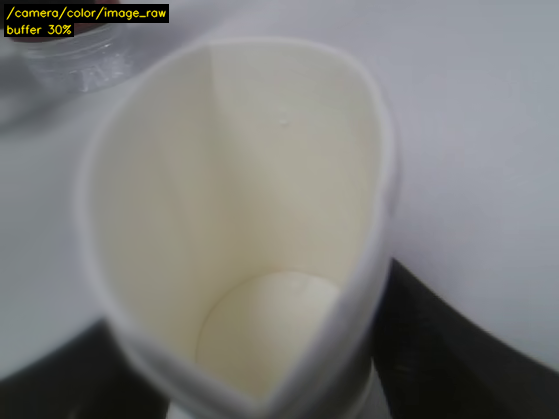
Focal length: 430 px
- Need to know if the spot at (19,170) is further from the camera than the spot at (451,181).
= yep
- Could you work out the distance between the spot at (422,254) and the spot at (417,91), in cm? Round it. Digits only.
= 12
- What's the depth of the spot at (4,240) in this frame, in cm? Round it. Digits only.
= 19
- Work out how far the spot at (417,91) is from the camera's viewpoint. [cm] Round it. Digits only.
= 24
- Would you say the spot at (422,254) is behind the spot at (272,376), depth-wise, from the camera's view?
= yep
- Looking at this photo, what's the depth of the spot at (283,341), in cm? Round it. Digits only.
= 14
